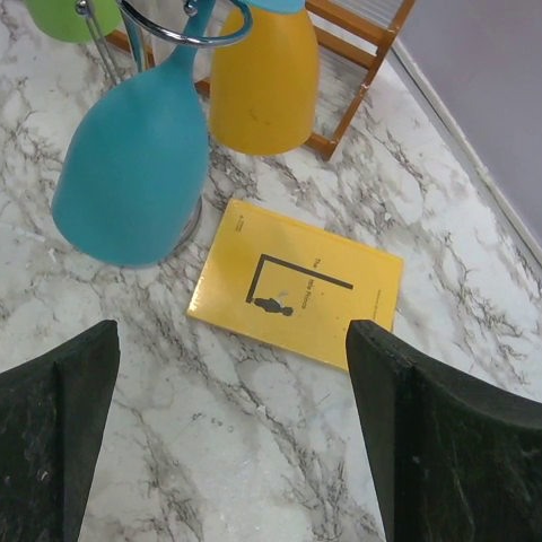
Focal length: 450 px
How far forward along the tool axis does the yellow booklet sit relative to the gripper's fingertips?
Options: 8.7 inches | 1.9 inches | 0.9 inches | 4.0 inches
8.7 inches
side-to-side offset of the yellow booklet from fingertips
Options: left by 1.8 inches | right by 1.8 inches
right by 1.8 inches
